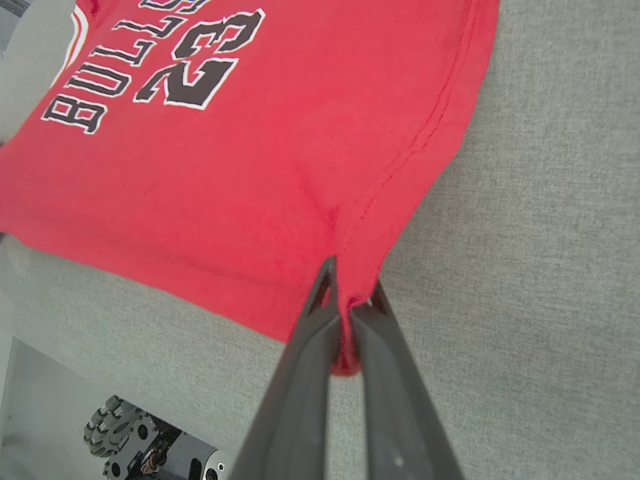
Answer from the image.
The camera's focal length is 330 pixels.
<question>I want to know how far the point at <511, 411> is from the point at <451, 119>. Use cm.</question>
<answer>14.3 centimetres.</answer>
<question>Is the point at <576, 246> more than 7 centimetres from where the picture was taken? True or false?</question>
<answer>True.</answer>
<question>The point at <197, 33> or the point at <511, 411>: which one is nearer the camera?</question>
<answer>The point at <511, 411>.</answer>
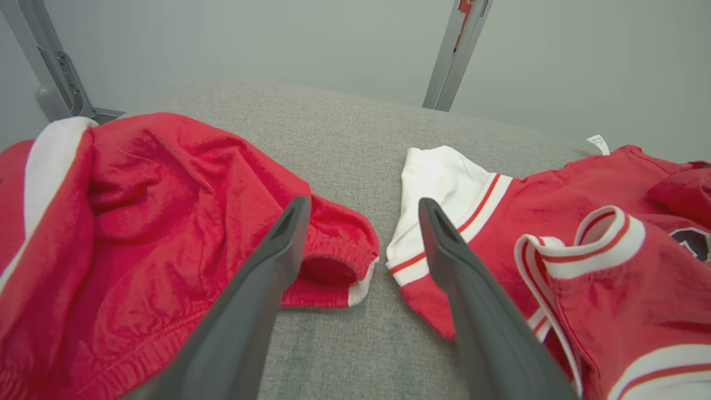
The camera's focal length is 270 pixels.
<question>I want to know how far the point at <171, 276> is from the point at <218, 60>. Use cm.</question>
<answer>71.4 centimetres.</answer>
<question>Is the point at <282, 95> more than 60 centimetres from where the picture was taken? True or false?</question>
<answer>False.</answer>
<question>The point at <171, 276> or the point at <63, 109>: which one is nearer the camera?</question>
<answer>The point at <171, 276>.</answer>
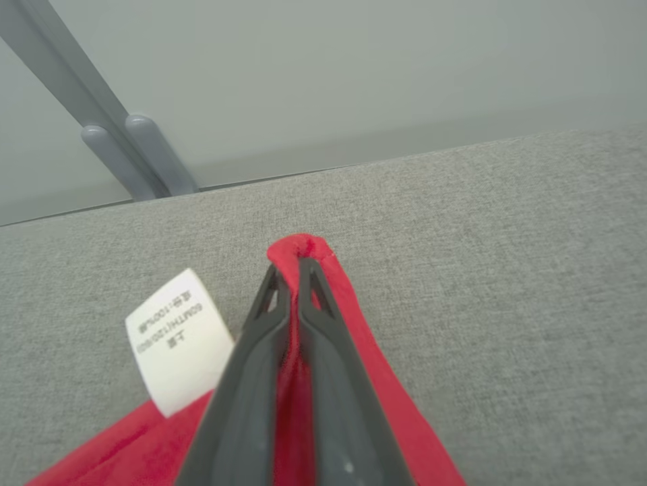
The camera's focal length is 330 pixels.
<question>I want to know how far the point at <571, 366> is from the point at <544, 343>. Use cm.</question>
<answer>1.0 centimetres.</answer>
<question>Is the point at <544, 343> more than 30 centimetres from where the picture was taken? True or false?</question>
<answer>False.</answer>
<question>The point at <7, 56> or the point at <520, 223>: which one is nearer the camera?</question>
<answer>The point at <520, 223>.</answer>
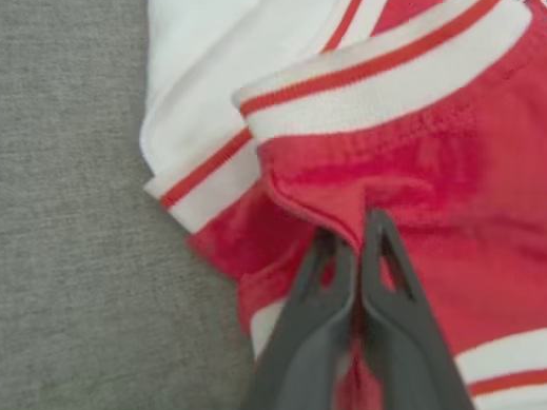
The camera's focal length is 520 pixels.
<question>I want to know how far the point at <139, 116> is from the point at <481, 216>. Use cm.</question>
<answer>10.2 centimetres.</answer>
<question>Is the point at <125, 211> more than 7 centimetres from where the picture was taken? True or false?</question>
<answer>True.</answer>
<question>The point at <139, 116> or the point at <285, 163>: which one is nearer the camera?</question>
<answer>The point at <285, 163>.</answer>
